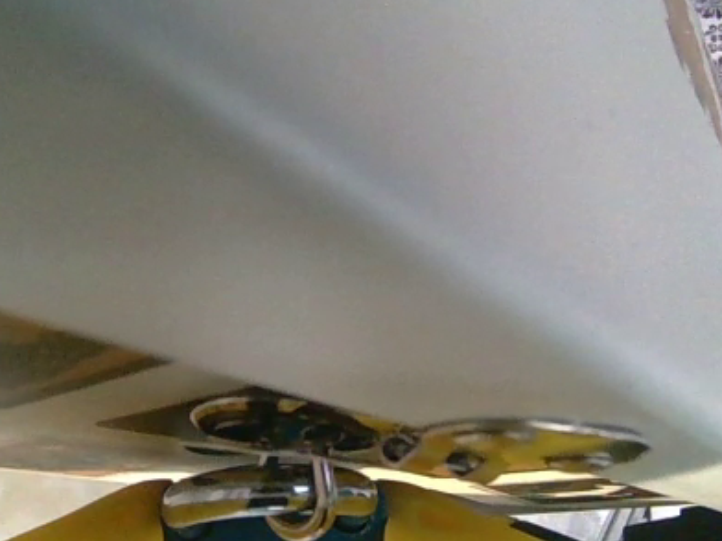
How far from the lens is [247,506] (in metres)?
0.079

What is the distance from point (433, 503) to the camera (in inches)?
3.34

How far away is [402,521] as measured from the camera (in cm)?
8.1

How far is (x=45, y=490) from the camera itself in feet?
0.500

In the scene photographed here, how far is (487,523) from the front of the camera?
81mm

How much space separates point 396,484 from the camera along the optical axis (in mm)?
91

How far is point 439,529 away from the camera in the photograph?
3.12 inches
